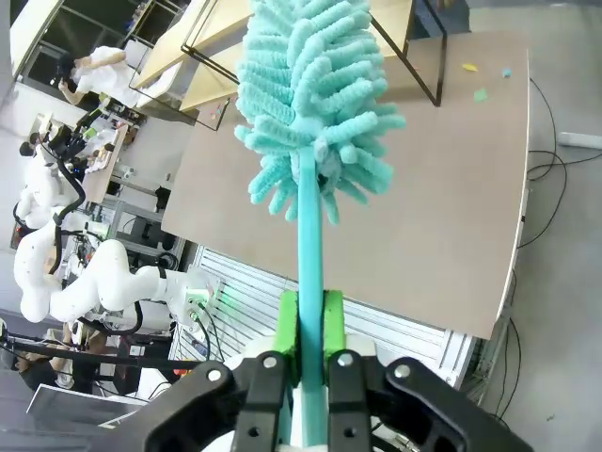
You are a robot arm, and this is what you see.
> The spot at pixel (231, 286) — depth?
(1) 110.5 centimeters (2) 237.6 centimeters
1
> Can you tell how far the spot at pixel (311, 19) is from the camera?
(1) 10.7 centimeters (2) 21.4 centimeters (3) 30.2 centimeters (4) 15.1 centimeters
4
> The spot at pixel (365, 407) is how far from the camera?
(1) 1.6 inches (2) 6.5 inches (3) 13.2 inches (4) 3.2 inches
4
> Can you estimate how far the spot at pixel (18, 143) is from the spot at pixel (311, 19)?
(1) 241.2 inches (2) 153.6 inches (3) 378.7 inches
1
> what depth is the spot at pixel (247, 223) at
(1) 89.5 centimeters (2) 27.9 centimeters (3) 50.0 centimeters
1
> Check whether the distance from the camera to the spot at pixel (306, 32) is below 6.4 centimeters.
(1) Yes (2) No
2
